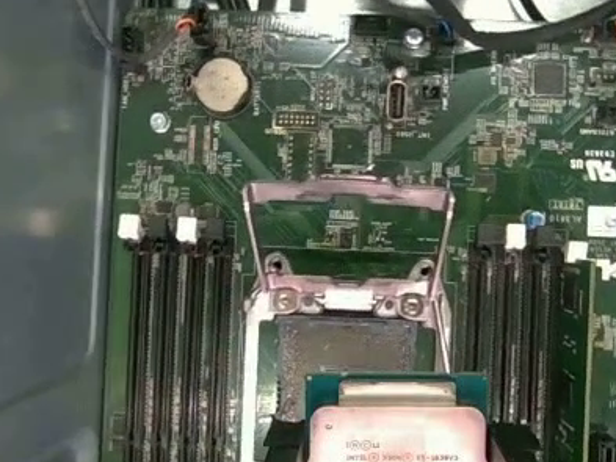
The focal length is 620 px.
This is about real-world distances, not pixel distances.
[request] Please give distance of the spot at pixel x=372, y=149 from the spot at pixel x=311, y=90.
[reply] 3.3 cm.
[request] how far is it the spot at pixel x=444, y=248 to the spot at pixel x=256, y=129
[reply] 8.4 cm.
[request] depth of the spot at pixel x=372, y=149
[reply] 23.5 cm.
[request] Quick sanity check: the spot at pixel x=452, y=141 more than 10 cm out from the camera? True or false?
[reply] True.
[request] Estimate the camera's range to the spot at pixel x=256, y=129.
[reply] 23.9 cm.
